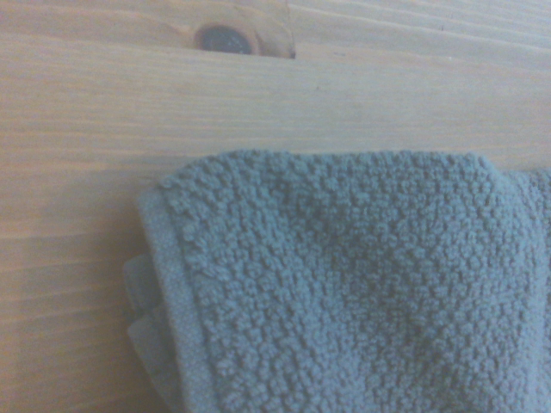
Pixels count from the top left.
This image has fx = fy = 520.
Question: Estimate the distance between the camera and the point at (69, 392). In cm, please. Answer in a sentence.
Answer: It's 11.4 centimeters away.

Question: What's the camera depth reading for the point at (95, 169) in cm? Answer in a sentence.
Answer: It's about 12.5 centimeters away.

Question: Depth ordering question: the point at (151, 139) in front of the point at (317, 68) relative to the camera?
Answer: yes

